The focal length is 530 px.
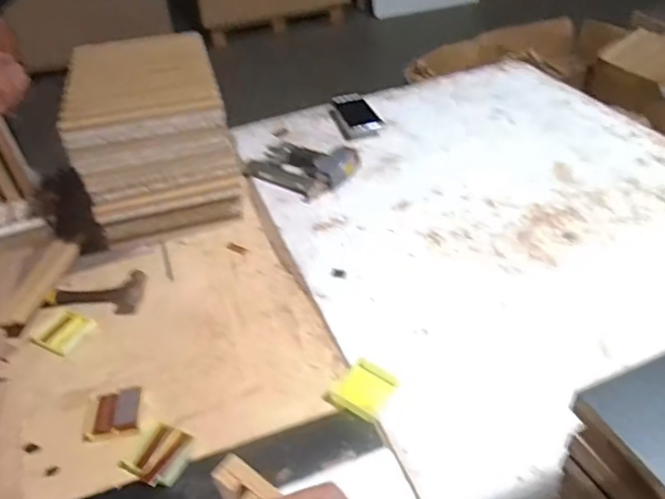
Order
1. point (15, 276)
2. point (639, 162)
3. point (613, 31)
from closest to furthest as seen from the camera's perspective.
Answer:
point (15, 276) → point (639, 162) → point (613, 31)

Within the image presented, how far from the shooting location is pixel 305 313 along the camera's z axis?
0.78 m

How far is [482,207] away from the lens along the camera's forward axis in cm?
93.0

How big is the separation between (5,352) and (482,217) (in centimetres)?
76.6

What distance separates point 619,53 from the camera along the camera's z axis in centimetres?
196.9

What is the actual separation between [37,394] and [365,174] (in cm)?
66.2

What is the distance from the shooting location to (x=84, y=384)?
0.71 meters

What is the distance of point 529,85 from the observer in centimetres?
130.1

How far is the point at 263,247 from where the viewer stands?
0.89m

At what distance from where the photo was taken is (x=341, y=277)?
0.83 m

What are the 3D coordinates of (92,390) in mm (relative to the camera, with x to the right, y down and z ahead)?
(-323, 191, 703)

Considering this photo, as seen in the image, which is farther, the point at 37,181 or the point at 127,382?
the point at 37,181

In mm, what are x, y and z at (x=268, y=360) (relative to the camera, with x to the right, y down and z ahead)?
(-89, 154, 728)

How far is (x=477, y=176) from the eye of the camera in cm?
100.2

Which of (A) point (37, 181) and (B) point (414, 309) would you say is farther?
(A) point (37, 181)

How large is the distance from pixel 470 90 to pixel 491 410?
89.4cm

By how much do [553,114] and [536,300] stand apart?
574mm

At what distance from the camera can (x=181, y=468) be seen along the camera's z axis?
0.59 m

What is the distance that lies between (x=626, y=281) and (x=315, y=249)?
1.545 feet

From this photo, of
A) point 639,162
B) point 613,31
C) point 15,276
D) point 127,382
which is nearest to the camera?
point 127,382

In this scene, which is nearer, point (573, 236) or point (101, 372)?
point (101, 372)

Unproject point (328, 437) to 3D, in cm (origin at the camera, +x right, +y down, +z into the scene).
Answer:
(-0.5, 22.7, 63.6)

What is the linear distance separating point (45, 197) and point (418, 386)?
0.78 m
